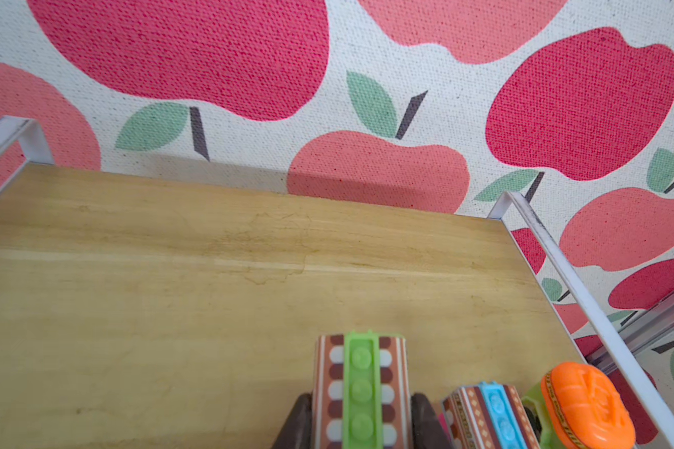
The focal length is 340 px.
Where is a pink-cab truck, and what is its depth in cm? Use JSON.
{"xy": [359, 397], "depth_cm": 8.4}
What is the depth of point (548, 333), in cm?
19.0
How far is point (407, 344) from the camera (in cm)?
16.2
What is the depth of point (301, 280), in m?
0.170
